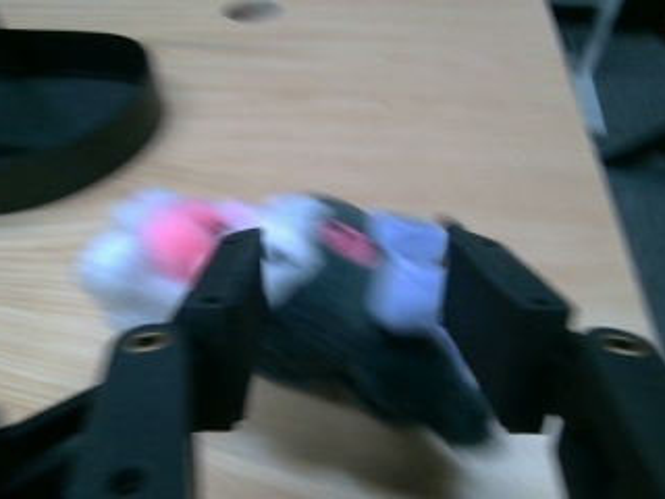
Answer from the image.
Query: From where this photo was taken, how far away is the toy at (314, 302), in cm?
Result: 10.9
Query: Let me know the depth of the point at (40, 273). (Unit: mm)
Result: 196
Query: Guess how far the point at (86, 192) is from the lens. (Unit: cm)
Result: 23.4
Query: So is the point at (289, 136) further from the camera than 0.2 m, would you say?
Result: yes
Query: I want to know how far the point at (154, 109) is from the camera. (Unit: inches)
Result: 10.2
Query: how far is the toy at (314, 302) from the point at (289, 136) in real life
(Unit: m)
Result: 0.172
